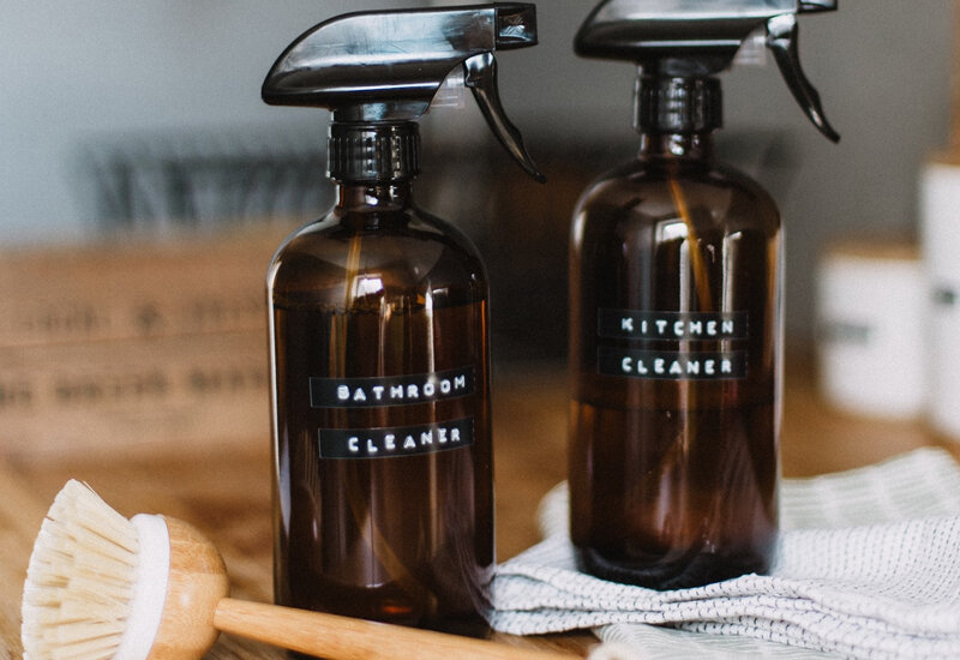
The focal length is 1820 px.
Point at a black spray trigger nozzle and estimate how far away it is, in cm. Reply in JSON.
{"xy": [795, 71], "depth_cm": 64.9}
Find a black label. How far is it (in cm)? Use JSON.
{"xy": [391, 389], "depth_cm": 60.3}
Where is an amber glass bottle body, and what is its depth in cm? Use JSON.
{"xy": [673, 370], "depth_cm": 64.7}
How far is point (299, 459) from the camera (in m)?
0.617
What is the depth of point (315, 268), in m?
0.606
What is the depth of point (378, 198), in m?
0.615
